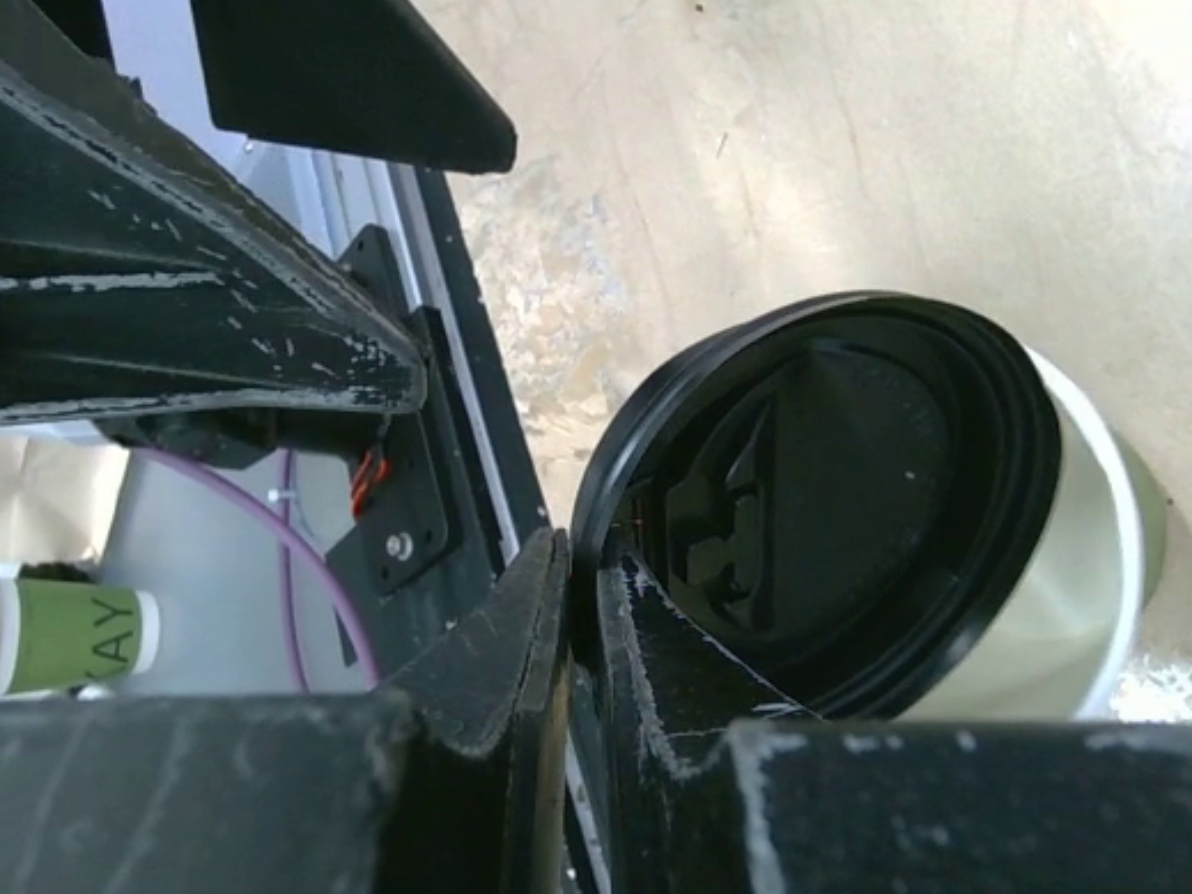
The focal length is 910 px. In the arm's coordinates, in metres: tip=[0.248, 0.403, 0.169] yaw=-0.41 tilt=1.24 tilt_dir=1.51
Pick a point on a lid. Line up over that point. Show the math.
Lid: at (832, 481)
Going straight down, the gripper lands at: (583, 548)
Offset right in the image: about 0.025 m
Offset up in the image: about 0.012 m
Image right, in the arm's axes = (cos(yaw), sin(yaw)) = (cos(-0.41), sin(-0.41)) = (0.917, -0.399)
Image up, in the arm's axes = (-sin(yaw), cos(yaw)) = (0.399, 0.917)
Move = offset right * image right + offset up * image up = 0.025 * (0.917, -0.399) + 0.012 * (0.399, 0.917) = (0.028, 0.001) m
Target = tip + move = (0.248, 0.403) + (0.028, 0.001) = (0.276, 0.404) m
Length of the move = sqrt(0.028^2 + 0.001^2) = 0.028 m
Lined up before moving (within 0.02 m)? 0.028 >= 0.02, so no
